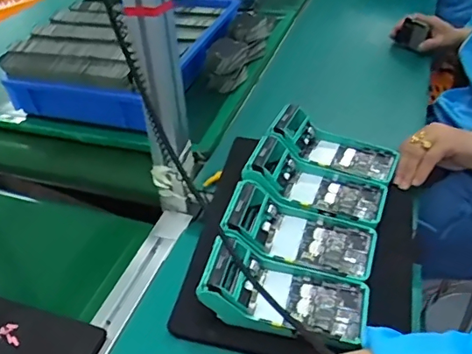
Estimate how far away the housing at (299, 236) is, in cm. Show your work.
Edges: (227, 206), (372, 263)
Physical size ≈ 18.3 cm
Size in the image = √((372 − 227)² + (263 − 206)²) = 156 px
Focal length ≈ 500 px
Distance = focal length × physical size ÷ size in the image = 500 × 18.3 ÷ 156 = 58.7 cm
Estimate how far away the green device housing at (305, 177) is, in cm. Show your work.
Edges: (249, 157), (381, 217)
Physical size ≈ 18.5 cm
Size in the image = √((381 − 249)² + (217 − 157)²) = 145 px
Distance = focal length × physical size ÷ size in the image = 500 × 18.5 ÷ 145 = 63.8 cm
